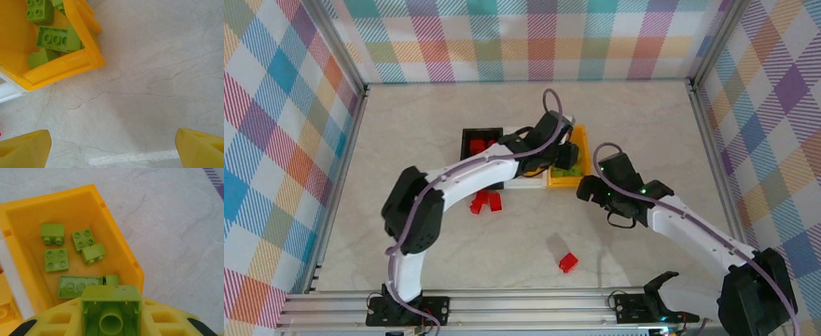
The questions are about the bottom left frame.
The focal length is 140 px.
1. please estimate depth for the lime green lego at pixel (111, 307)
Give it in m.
0.076 m
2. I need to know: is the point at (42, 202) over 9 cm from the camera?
yes
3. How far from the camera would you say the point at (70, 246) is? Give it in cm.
22.7 cm
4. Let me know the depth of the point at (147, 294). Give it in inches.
9.8 in
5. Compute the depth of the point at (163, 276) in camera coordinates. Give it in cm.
26.6 cm
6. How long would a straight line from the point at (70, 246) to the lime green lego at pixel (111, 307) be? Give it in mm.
170 mm
